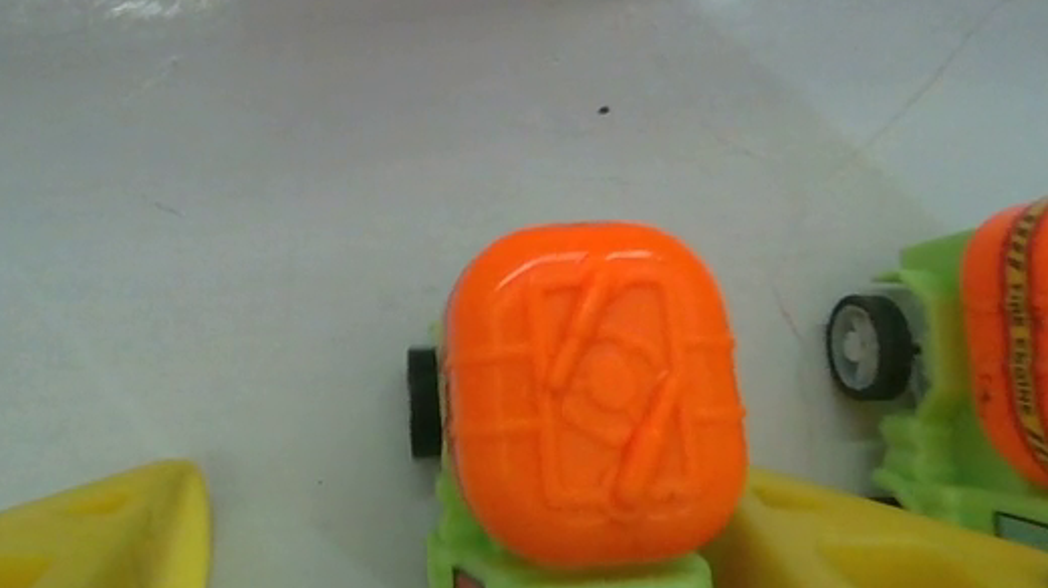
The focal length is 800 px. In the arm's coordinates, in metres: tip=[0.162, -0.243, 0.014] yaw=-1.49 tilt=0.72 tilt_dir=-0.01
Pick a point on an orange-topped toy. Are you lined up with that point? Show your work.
Orange-topped toy: at (595, 433)
Where the gripper would land, going straight down: (441, 501)
Gap right in the picture ≈ 0.010 m
Gap up in the picture ≈ 0.008 m
Picture right, in the arm's axes = (cos(yaw), sin(yaw)) = (cos(-1.49), sin(-1.49)) = (0.081, -0.997)
Picture up, in the arm's axes = (-sin(yaw), cos(yaw)) = (0.997, 0.081)
Move = gap right × picture right + gap up × picture up = 0.010 × (0.081, -0.997) + 0.008 × (0.997, 0.081) = (0.009, -0.009) m
New position = tip + move = (0.162, -0.243) + (0.009, -0.009) = (0.171, -0.252) m
Distance to move = √(0.009² + (-0.009)²) = 0.013 m
Lined up (within 0.02 m)? 0.013 < 0.02, so yes
